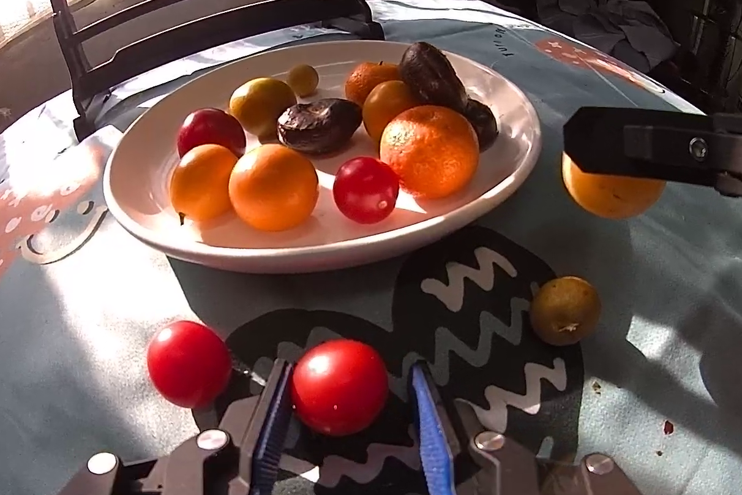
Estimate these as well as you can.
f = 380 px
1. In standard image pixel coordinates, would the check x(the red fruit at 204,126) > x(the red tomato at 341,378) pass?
no
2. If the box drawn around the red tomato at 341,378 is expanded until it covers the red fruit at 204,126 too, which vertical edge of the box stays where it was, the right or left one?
right
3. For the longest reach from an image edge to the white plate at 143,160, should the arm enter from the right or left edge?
right
